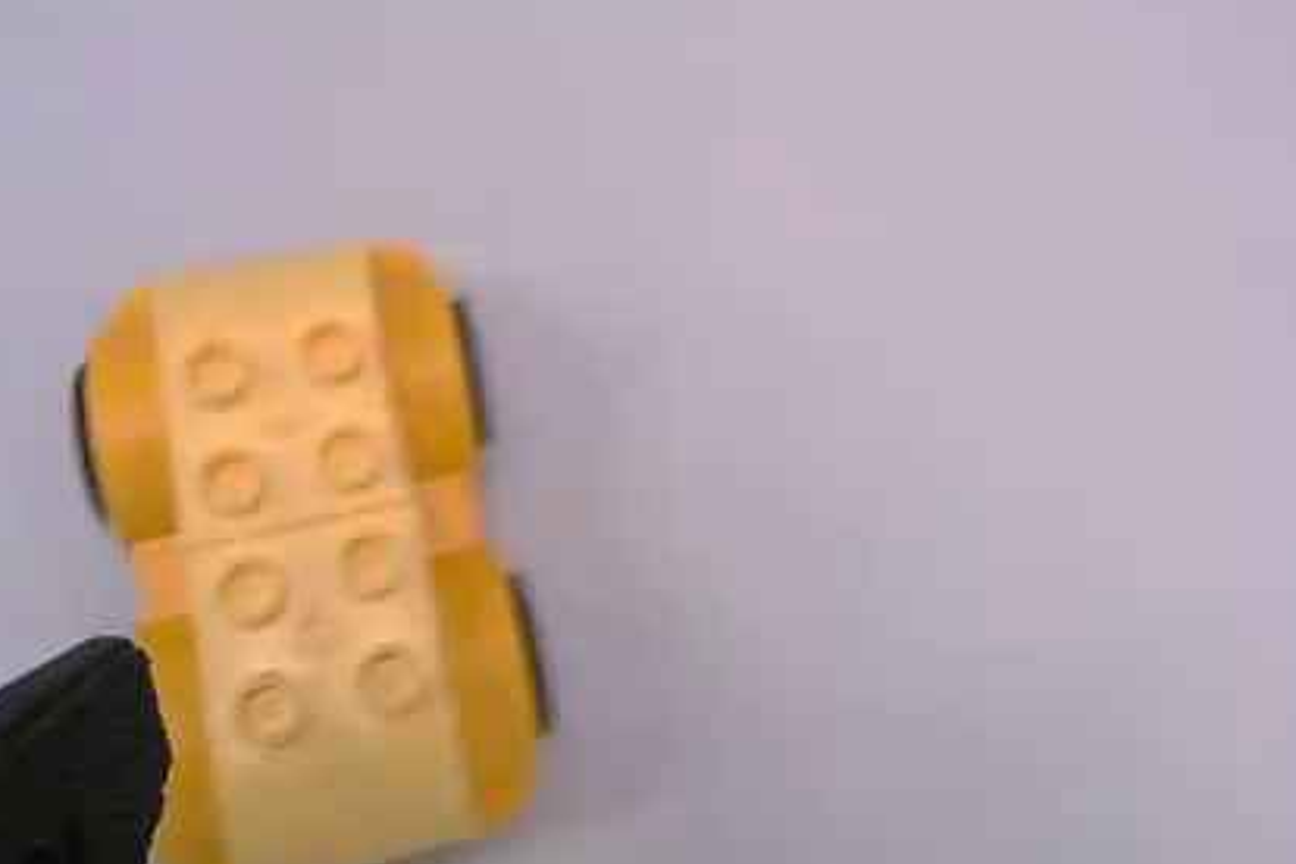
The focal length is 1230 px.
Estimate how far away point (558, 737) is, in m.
0.207
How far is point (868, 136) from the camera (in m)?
0.263
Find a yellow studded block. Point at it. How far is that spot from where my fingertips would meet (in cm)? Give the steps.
Where the fingertips would meet: pixel (748, 702), depth ≈ 9.5 cm
Yellow studded block: pixel (280, 411), depth ≈ 17.7 cm
Forward = object depth - fingertip depth = 17.7 - 9.5 = 8.2 cm
Right of the fingertips ≈ -6.7 cm
Down from the fingertips ≈ -1.2 cm
Distance = √(forward² + right² + down²) = √(8.2² + (-6.7)² + (-1.2)²) = 10.7 cm
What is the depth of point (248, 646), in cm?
16.4
